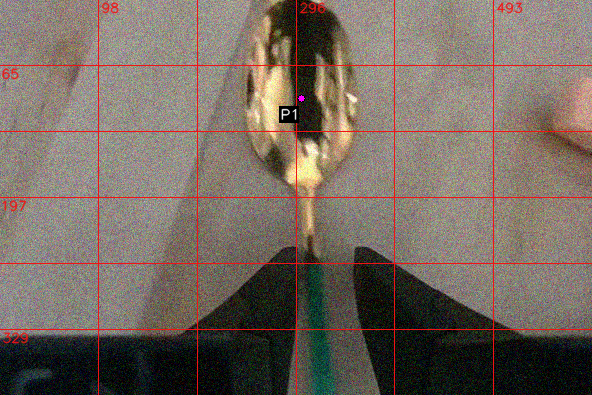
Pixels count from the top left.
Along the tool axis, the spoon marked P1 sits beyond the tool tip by 1.1 centimeters.
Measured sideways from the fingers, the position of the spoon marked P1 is 0.9 centimeters to the left.
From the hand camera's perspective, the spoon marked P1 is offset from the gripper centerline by 4.7 centimeters up.
